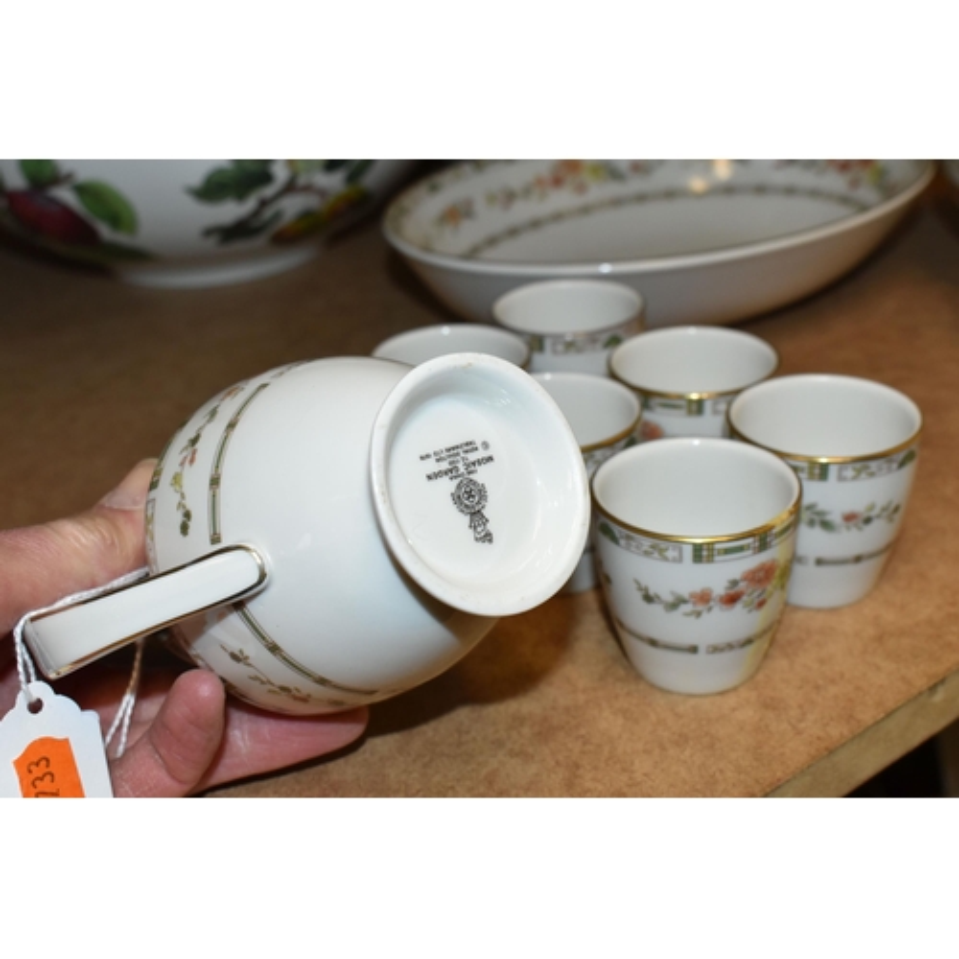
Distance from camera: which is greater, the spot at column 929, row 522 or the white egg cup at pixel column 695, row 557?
spot at column 929, row 522
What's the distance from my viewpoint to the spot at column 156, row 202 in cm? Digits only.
57.1
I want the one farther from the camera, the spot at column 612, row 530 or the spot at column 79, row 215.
spot at column 79, row 215
